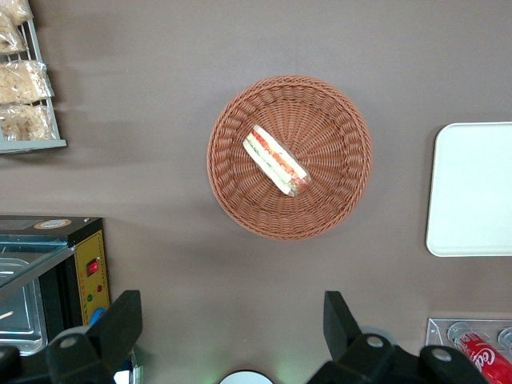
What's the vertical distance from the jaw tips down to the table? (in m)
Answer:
0.464 meters
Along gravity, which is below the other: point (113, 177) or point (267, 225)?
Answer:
point (113, 177)
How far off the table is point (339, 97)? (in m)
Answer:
0.058 meters
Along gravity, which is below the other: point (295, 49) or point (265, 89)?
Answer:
point (295, 49)
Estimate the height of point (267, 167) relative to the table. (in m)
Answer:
0.091 meters
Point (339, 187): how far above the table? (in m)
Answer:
0.021 meters
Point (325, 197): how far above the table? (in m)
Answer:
0.016 meters
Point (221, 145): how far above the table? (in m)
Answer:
0.040 meters
